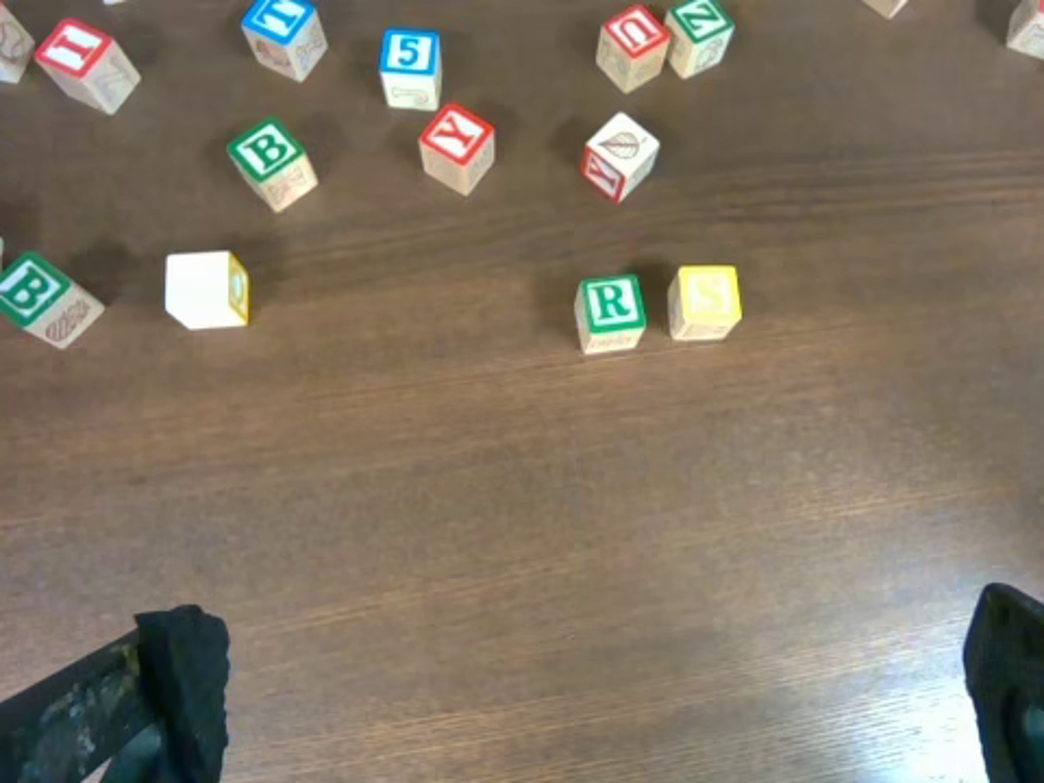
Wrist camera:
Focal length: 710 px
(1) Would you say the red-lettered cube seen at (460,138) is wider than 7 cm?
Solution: No
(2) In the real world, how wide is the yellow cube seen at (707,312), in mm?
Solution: About 35 mm
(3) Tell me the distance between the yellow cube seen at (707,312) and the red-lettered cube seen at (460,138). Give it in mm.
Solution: About 161 mm
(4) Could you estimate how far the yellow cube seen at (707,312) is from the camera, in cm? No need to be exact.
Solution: About 36 cm
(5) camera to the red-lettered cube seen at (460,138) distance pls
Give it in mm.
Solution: About 377 mm
